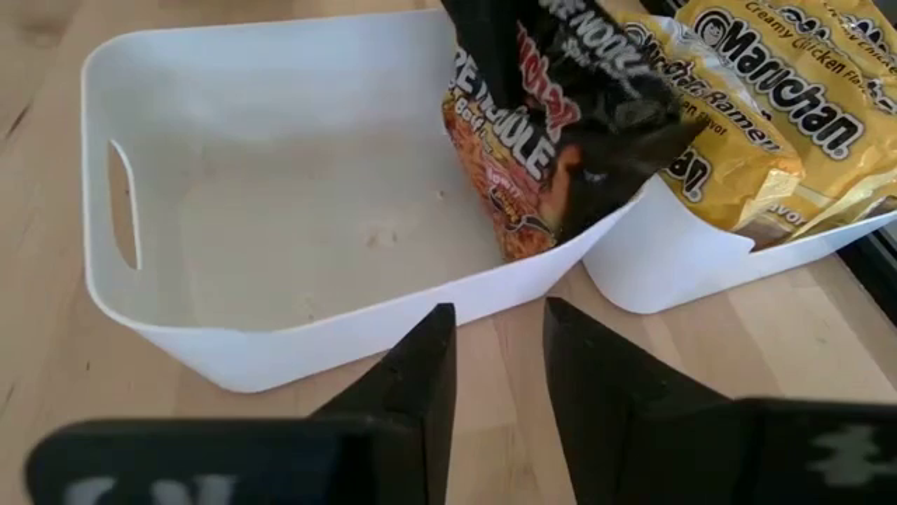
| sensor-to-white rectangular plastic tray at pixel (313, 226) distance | 23.6 cm |
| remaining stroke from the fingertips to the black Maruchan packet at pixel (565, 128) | 7.8 cm |
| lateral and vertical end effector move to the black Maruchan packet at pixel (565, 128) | Right by 3.3 cm, then up by 3.9 cm |
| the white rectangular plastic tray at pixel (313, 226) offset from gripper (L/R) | Left by 7.9 cm |
